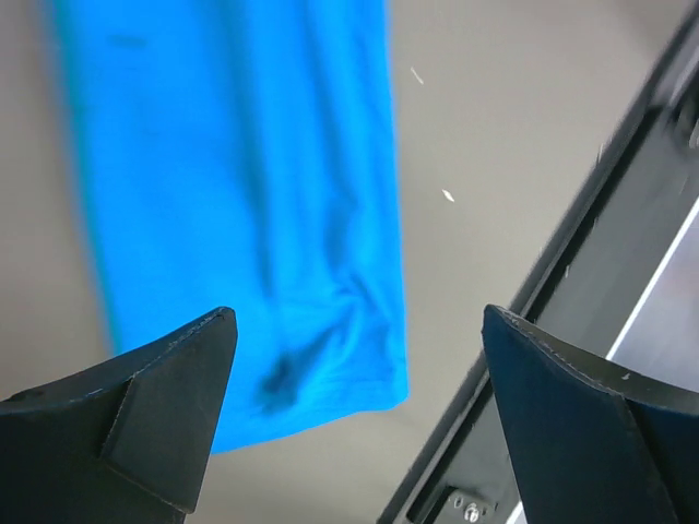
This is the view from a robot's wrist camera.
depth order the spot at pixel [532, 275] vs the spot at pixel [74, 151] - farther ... the spot at pixel [532, 275]
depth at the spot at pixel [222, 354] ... 13.6 cm
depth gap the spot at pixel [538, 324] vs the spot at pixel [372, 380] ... 8.3 cm
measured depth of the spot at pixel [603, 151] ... 39.6 cm
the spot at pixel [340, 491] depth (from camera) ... 34.9 cm
